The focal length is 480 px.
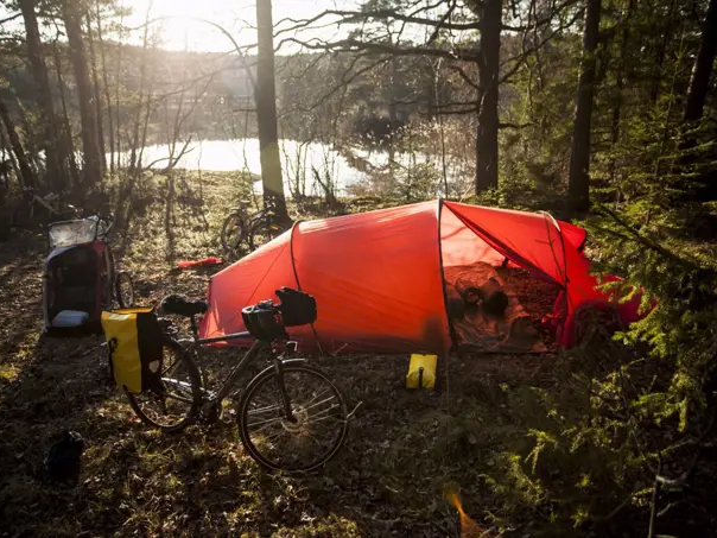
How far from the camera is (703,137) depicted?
8252mm

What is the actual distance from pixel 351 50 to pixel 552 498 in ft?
29.6

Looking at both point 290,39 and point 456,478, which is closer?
point 456,478

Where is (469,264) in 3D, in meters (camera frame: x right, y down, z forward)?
(1.66, -0.07, 7.30)

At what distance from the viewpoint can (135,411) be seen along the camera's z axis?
4.12 meters

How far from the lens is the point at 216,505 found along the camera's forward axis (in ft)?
11.2

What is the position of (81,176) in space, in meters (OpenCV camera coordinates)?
(-9.34, -3.12, 15.95)

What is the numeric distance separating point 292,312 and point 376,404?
5.03 ft

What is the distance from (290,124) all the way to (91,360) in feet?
41.7

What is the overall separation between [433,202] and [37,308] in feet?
19.9

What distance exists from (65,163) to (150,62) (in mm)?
5295

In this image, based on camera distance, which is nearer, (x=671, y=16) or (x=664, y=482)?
(x=664, y=482)

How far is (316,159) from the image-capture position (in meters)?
24.4

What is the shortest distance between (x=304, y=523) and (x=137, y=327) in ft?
5.96

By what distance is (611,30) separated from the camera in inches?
363

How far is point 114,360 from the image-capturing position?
3.56 meters

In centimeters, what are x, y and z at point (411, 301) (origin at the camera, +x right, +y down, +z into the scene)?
(57, 35, 524)

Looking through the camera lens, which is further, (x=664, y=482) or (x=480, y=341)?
(x=480, y=341)

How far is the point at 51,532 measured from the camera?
3.15 m

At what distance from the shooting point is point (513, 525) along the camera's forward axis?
2931mm

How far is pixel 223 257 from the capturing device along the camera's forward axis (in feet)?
31.6

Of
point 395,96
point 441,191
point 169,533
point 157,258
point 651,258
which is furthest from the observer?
point 395,96

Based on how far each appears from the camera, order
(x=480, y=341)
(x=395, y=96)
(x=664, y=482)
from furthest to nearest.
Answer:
(x=395, y=96), (x=480, y=341), (x=664, y=482)
